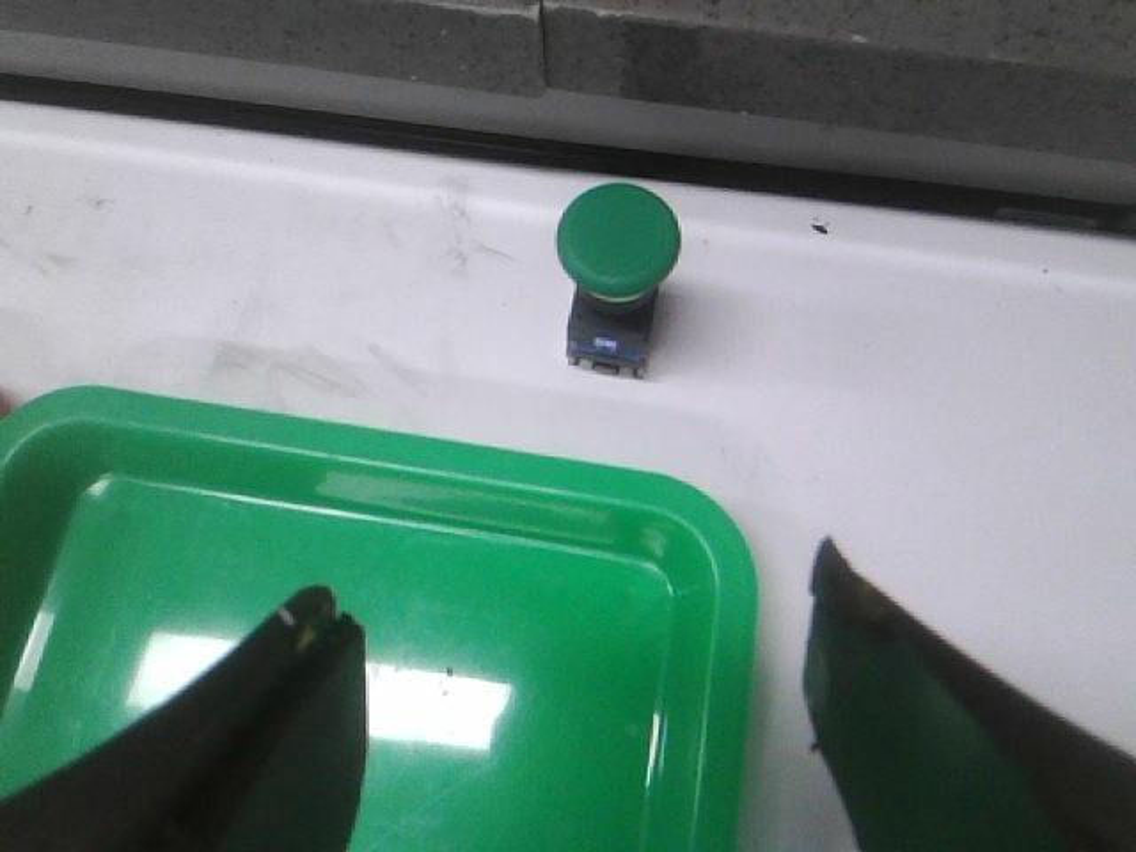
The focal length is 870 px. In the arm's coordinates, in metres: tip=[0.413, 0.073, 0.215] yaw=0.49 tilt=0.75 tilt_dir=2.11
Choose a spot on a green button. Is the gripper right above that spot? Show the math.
Green button: at (616, 235)
Going straight down, the gripper lands at: (609, 715)
Offset right in the image ≈ 0.008 m
Offset up in the image ≈ 0.132 m
Image right, in the arm's axes = (cos(yaw), sin(yaw)) = (cos(0.49), sin(0.49)) = (0.882, 0.471)
Image up, in the arm's axes = (-sin(yaw), cos(yaw)) = (-0.471, 0.882)
Move = offset right × image right + offset up × image up = 0.008 × (0.882, 0.471) + 0.132 × (-0.471, 0.882) = (-0.055, 0.120) m
New position = tip + move = (0.413, 0.073) + (-0.055, 0.120) = (0.358, 0.193) m
Distance to move = √((-0.055)² + 0.120²) = 0.132 m
Lined up (within 0.02 m)? 0.132 ≥ 0.02, so no
